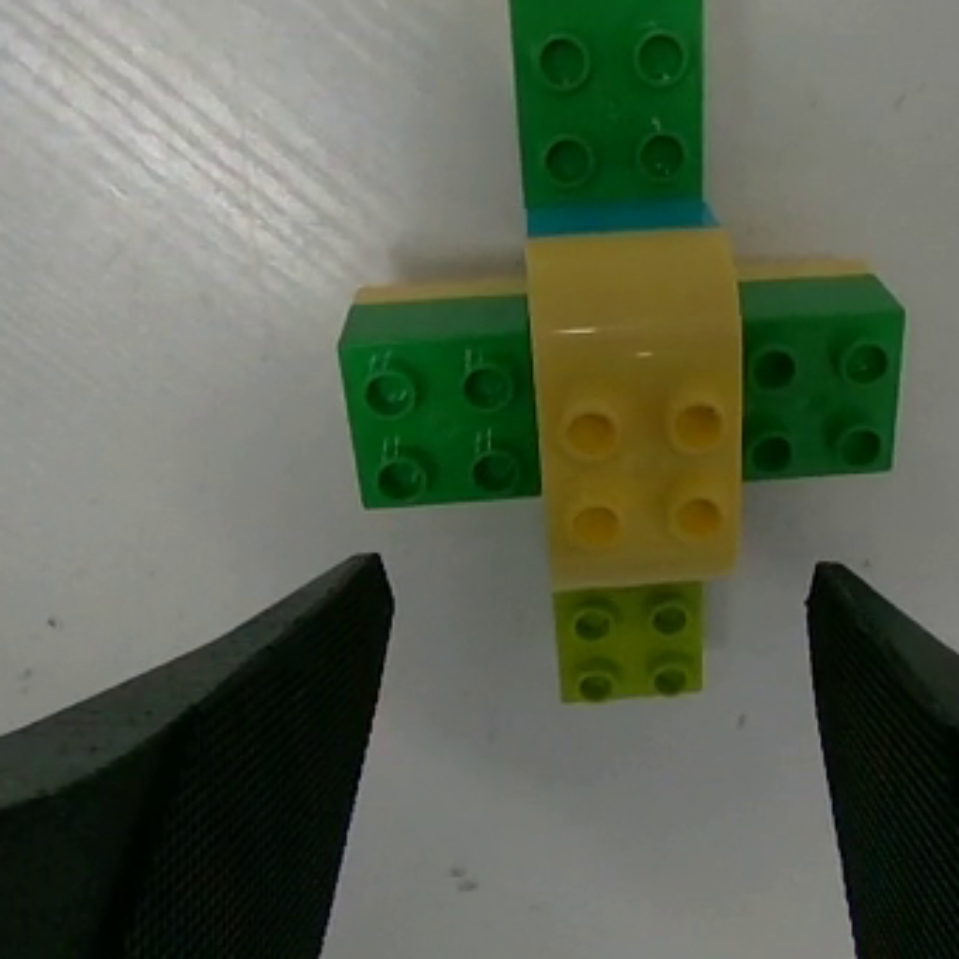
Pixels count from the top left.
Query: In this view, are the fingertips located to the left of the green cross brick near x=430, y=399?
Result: No
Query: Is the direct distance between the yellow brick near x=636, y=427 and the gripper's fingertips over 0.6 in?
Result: Yes
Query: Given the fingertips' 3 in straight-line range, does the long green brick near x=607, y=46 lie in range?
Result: No
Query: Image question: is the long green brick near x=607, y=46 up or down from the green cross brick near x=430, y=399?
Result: Up
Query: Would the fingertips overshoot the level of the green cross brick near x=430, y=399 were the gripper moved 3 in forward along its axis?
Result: Yes
